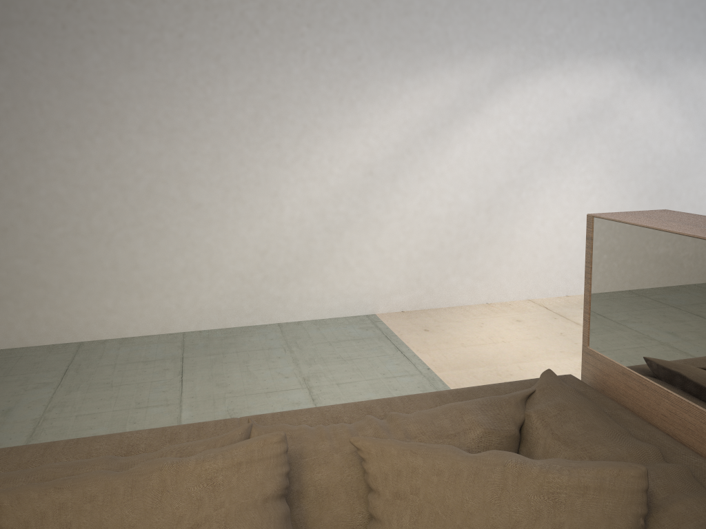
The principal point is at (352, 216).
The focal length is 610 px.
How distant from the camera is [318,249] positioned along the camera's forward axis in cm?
393

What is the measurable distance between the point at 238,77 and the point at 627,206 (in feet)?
9.61

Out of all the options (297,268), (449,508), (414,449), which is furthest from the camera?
(297,268)

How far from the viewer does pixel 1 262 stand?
3.47 meters

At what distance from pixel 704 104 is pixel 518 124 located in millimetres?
1536

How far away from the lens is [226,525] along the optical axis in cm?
90

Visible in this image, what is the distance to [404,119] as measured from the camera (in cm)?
396

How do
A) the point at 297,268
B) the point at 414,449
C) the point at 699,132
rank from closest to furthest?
1. the point at 414,449
2. the point at 297,268
3. the point at 699,132

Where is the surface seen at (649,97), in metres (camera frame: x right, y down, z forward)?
(2.14, -0.86, 4.40)

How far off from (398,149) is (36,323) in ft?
7.98

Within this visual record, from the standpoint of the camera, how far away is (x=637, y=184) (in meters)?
4.47

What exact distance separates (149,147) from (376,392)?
194cm

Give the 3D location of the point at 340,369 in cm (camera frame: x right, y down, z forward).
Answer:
(-6, 79, 314)

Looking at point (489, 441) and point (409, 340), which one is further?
point (409, 340)

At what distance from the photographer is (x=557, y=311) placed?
4.06 metres

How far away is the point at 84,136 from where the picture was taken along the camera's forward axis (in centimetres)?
350

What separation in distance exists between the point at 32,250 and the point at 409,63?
254cm

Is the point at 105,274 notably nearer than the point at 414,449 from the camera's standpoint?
No

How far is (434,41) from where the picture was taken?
13.0ft

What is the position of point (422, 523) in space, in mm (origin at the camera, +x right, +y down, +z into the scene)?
(106, 468, 929)

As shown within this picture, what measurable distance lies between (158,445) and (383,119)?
3.02m

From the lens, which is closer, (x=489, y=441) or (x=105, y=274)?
(x=489, y=441)

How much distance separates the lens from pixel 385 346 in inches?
137
